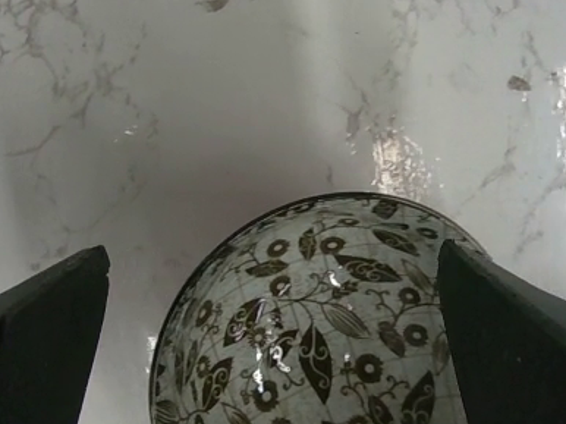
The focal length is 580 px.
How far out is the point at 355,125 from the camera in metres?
0.22

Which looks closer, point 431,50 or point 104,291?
point 104,291

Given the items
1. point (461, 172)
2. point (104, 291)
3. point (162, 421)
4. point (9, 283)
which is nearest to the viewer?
point (104, 291)

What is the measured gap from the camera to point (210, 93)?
0.21 metres

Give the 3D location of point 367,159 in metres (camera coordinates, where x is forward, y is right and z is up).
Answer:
(0.225, 0.033, 0.021)

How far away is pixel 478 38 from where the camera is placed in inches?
8.90

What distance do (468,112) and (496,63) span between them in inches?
0.89

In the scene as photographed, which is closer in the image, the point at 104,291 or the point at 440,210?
the point at 104,291

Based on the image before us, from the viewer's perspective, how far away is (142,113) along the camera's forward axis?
205 mm

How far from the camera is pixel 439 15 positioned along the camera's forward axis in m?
0.22

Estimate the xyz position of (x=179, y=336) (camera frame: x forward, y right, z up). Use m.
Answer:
(0.182, -0.033, -0.039)

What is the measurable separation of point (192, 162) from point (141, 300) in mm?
55

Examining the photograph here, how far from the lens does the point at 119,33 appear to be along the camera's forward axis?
0.653 feet

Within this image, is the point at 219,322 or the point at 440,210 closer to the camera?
the point at 219,322

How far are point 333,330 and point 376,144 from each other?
0.243ft

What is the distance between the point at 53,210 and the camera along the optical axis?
205 millimetres

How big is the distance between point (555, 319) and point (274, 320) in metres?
0.14

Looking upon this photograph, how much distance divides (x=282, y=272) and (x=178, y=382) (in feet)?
0.18

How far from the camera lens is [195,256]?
218 millimetres

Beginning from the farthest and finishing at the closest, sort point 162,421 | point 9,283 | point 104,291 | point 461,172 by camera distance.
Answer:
point 461,172
point 9,283
point 162,421
point 104,291

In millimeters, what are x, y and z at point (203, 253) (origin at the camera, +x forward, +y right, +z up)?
(218, -30, -15)

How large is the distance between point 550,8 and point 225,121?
5.55 inches

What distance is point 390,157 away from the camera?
227mm
